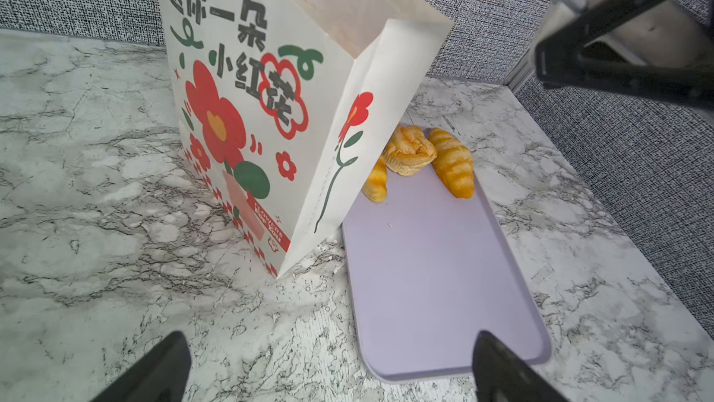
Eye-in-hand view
The axial distance from the jaws to the knotted pastry at (x=409, y=151) is 0.367 m.
From the wrist cam's viewpoint, getting the tool on the paper bag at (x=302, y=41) means going up.
Straight-line range from the fingertips to the croissant at (x=455, y=161): 0.450 m.
In the photo, the knotted pastry at (x=409, y=151) is found to the right of the gripper.
The forward offset of the paper bag from the gripper's fingertips along the gripper's axis is 0.099 m.
Right now, the lilac tray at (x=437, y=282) is 0.337 m from the gripper tips.
